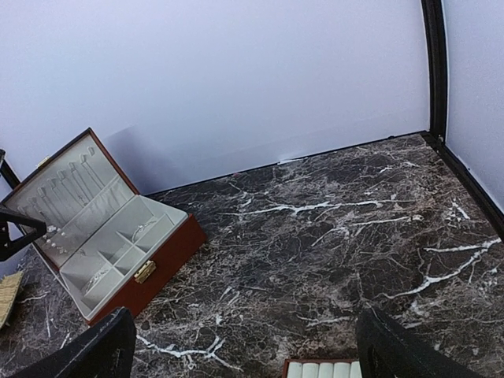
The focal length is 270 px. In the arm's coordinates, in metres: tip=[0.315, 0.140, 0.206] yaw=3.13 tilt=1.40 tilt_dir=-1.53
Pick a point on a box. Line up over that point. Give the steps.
Box: at (150, 264)
Going straight down, the gripper lands: below the picture
Gap right in the picture: about -0.190 m
Gap up in the picture: about 0.183 m
Picture right, in the arm's axes = (cos(yaw), sin(yaw)) = (cos(3.13), sin(3.13)) = (-1.000, 0.012)
Picture up, in the arm's axes = (-sin(yaw), cos(yaw)) = (-0.012, -1.000)
Move = gap right * picture right + gap up * picture up = -0.190 * (-1.000, 0.012) + 0.183 * (-0.012, -1.000) = (0.188, -0.185) m
Target = tip + move = (0.315, 0.140) + (0.188, -0.185) = (0.503, -0.045) m
Distance to move = sqrt(0.188^2 + (-0.185)^2) = 0.264 m
Already lined up (within 0.02 m)? 0.264 >= 0.02, so no
